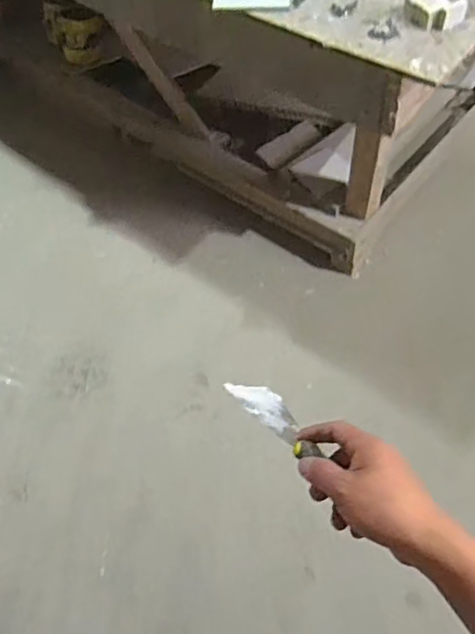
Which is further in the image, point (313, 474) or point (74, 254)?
point (74, 254)

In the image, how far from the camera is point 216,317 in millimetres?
1760

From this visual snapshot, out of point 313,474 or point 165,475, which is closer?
point 313,474

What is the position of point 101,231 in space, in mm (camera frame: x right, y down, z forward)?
(-474, -296, 1952)

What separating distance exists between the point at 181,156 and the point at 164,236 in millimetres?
414

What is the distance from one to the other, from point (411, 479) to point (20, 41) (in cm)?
242.0

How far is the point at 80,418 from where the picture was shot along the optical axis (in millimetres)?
1604

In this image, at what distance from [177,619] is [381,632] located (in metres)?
0.481

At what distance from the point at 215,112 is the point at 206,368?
37.13 inches

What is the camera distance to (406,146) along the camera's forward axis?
2086mm

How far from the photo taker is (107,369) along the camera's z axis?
1684mm

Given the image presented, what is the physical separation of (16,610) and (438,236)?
5.198 ft

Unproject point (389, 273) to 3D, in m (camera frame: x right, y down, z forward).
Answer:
(0.472, -0.138, 1.831)

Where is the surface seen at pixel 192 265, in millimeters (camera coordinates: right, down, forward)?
(-149, -168, 1845)

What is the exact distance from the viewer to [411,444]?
163.1 cm

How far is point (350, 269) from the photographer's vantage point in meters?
1.807

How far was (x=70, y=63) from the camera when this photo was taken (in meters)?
2.224

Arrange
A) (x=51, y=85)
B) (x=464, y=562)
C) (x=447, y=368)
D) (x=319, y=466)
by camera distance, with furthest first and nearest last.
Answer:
(x=51, y=85), (x=447, y=368), (x=319, y=466), (x=464, y=562)

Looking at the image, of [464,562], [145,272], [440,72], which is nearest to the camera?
[464,562]

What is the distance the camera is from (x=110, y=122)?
2307mm

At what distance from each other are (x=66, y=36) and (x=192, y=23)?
68.9 centimetres

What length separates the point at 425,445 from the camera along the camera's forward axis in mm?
1631

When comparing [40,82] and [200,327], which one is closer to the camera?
[200,327]
